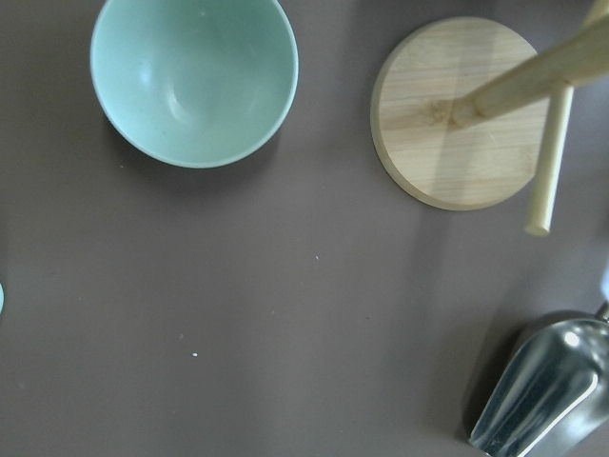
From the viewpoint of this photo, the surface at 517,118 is 35 centimetres away.
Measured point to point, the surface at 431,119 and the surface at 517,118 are 7 centimetres apart.
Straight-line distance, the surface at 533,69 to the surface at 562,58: 3 centimetres.
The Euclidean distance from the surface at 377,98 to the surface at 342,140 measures 4 centimetres.
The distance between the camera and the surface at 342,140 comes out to 35 centimetres.
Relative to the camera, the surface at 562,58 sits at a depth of 21 centimetres.
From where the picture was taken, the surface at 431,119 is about 35 centimetres away.
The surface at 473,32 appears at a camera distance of 35 centimetres.
